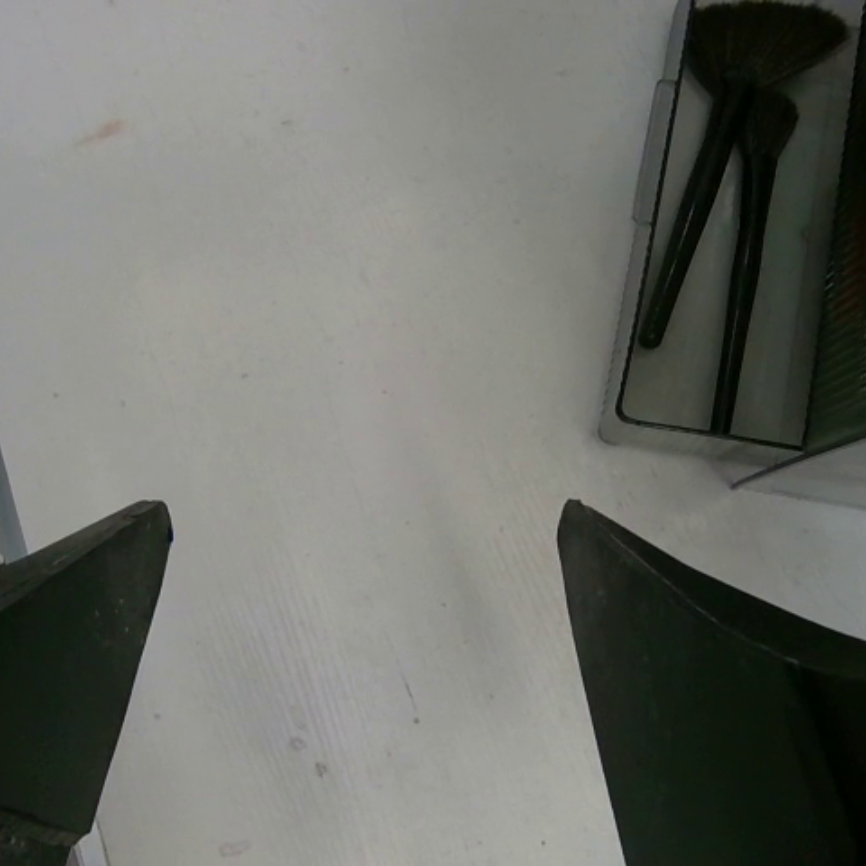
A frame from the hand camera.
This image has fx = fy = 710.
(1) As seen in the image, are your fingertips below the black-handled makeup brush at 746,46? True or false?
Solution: true
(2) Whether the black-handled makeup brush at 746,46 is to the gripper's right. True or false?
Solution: true
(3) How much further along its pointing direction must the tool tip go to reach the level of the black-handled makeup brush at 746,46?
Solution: 28.9 cm
